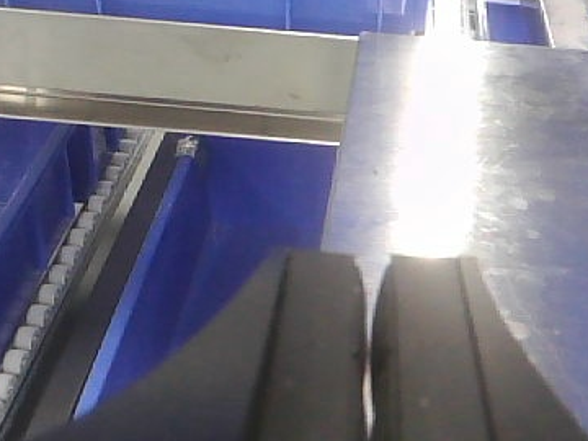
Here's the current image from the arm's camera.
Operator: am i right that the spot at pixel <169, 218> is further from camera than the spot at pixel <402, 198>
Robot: yes
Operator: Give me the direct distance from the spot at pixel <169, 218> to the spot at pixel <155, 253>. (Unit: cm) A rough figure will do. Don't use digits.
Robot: six centimetres
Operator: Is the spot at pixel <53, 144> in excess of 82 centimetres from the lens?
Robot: yes
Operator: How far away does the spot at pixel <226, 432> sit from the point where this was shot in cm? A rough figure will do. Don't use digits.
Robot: eight centimetres
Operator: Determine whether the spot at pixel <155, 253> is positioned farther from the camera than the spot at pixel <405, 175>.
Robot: yes
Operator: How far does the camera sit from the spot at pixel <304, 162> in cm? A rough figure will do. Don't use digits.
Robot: one hundred ten centimetres
